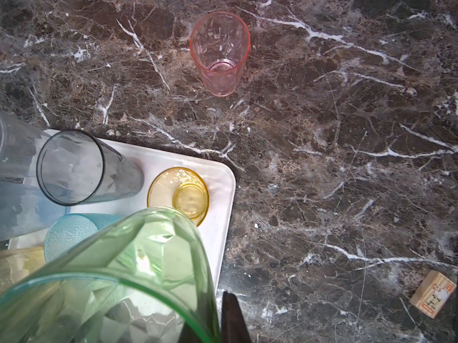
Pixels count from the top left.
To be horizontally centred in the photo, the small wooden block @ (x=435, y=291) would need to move left.
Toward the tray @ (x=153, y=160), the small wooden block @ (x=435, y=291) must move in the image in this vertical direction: up.
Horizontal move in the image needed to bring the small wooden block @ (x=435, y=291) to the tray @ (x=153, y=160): left.
